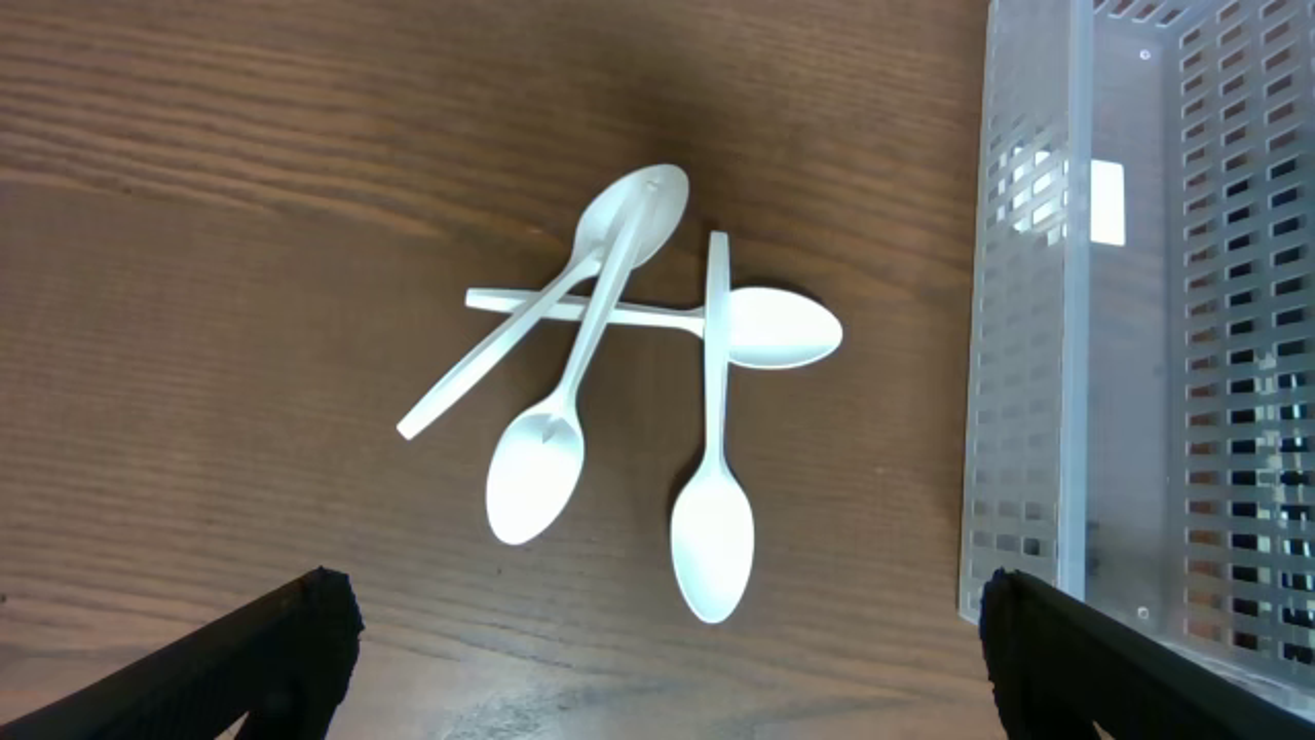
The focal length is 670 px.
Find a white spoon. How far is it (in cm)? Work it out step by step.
Position in the image: (709, 514)
Endpoints: (711, 235), (711, 621)
Span in the image = 621 - 235 = 386 px
Real span ≈ 16.9 cm
Distance = focal length * real span / span in the image = 670 * 16.9 / 386 = 29.3 cm
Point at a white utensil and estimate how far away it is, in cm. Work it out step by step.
Position in the image: (613, 208)
Endpoints: (413, 437), (679, 171)
Span in the image = sqrt((679 - 413)^2 + (437 - 171)^2) = 376 px
Real span ≈ 16.7 cm
Distance = focal length * real span / span in the image = 670 * 16.7 / 376 = 29.8 cm
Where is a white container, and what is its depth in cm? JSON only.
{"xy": [1139, 471], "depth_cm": 31.8}
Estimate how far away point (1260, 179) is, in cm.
29.7
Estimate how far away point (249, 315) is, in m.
0.29
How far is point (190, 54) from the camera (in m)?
0.31
